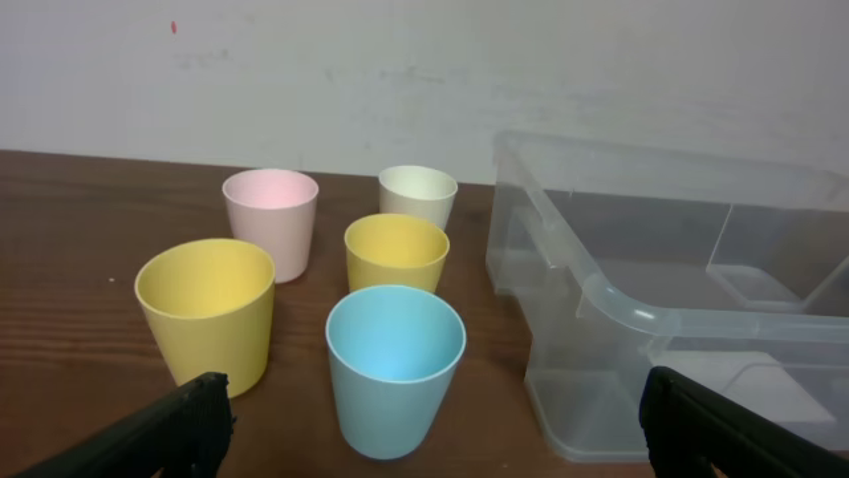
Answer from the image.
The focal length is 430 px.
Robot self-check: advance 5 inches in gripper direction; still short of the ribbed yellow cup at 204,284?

Yes

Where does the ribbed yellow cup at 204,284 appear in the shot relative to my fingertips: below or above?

Above

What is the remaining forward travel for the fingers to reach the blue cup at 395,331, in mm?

152 millimeters

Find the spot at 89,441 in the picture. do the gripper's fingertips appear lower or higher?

Higher

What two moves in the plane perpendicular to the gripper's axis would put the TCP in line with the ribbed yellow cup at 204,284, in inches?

5.9 inches to the left / 3.3 inches down

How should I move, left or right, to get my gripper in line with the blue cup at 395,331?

Left

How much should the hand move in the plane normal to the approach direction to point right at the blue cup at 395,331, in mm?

20 millimeters to the left / 102 millimeters down

